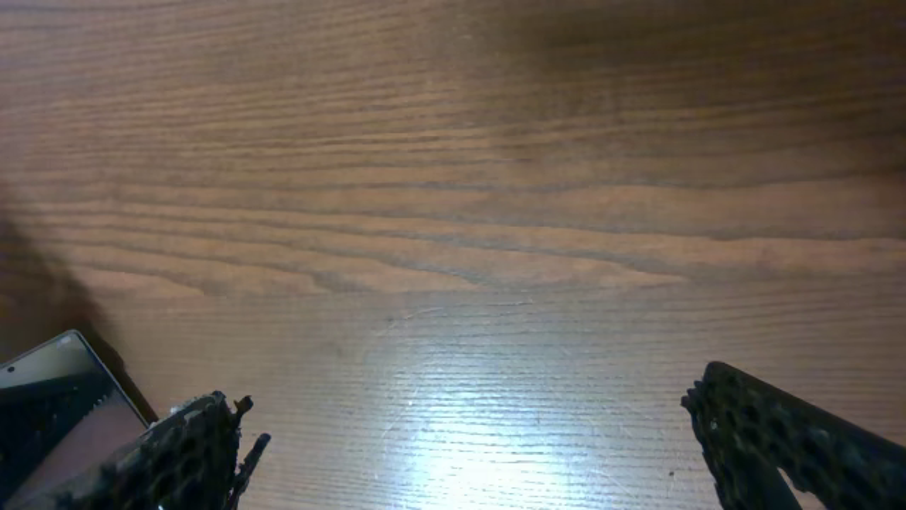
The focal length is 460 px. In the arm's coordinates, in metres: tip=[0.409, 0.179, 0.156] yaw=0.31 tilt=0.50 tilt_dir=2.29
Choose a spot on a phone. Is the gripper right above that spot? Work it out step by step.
Phone: at (71, 417)
Spot straight below the gripper: (513, 325)
Gap right in the picture: about -0.290 m
Gap up in the picture: about -0.068 m
Picture right, in the arm's axes = (cos(yaw), sin(yaw)) = (cos(0.31), sin(0.31)) = (0.952, 0.305)
Picture up, in the arm's axes = (-sin(yaw), cos(yaw)) = (-0.305, 0.952)
Move = gap right * picture right + gap up * picture up = -0.290 * (0.952, 0.305) + (-0.068) * (-0.305, 0.952) = (-0.255, -0.153) m
Goal = tip + move = (0.409, 0.179) + (-0.255, -0.153) = (0.154, 0.026) m
Distance to move = sqrt((-0.255)^2 + (-0.153)^2) = 0.297 m
Lined up (within 0.02 m)? 0.297 >= 0.02, so no
